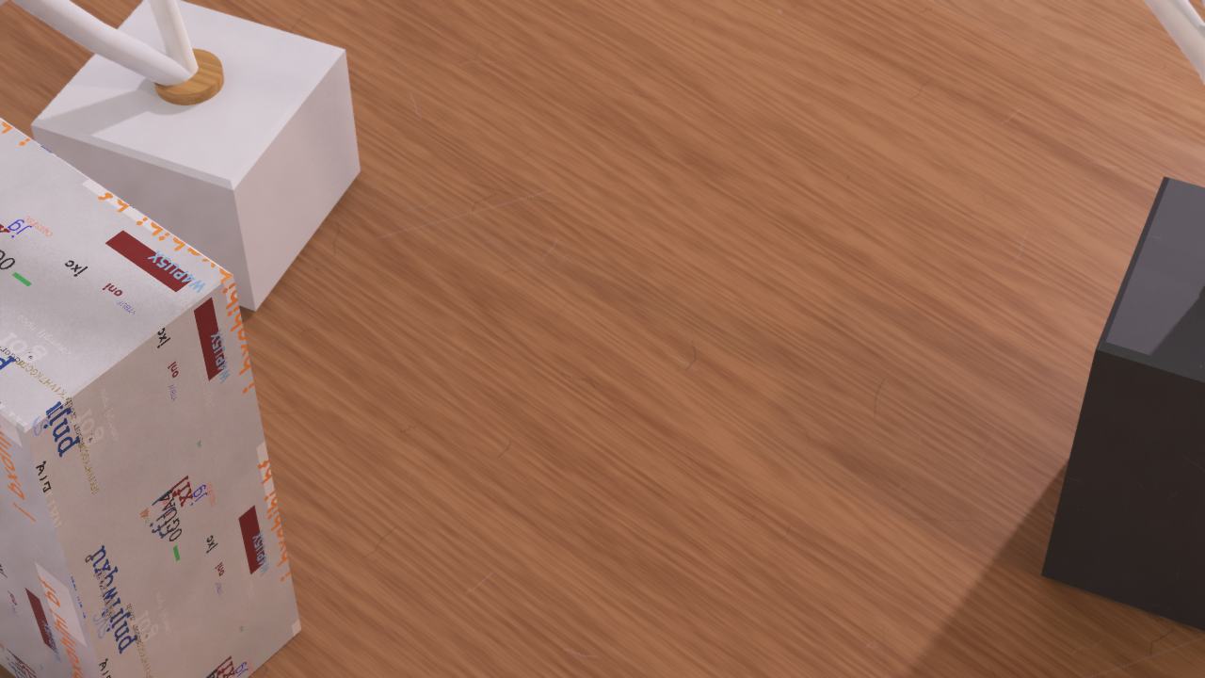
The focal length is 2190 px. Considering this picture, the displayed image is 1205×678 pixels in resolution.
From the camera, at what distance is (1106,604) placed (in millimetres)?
693

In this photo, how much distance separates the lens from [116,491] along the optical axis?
57.4cm

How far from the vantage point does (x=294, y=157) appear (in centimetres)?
76.9

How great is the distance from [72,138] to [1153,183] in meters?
0.395

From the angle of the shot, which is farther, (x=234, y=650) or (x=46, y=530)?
(x=234, y=650)

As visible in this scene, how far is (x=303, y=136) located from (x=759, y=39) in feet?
0.672

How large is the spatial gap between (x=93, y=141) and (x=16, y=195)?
0.165 meters

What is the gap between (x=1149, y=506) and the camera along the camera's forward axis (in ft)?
2.146

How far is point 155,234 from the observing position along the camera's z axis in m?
0.577

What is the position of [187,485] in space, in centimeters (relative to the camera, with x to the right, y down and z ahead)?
(-11.3, 4.0, 59.9)

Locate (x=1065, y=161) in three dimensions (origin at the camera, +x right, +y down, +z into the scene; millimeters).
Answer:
(175, -67, 829)

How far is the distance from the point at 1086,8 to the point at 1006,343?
132.3 cm

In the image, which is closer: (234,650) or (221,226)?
(234,650)

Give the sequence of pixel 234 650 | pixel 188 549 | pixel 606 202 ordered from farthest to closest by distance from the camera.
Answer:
pixel 606 202
pixel 234 650
pixel 188 549

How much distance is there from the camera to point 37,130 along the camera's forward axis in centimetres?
75.6

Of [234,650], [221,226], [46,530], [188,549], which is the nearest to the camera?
[46,530]

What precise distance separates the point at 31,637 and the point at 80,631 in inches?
1.76

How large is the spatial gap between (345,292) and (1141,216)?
0.964 ft

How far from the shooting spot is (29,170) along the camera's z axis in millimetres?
593

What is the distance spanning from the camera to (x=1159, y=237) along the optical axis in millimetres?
644

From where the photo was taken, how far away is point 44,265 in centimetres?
57.0

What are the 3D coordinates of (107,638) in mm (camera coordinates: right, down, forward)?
(-137, 83, 605)
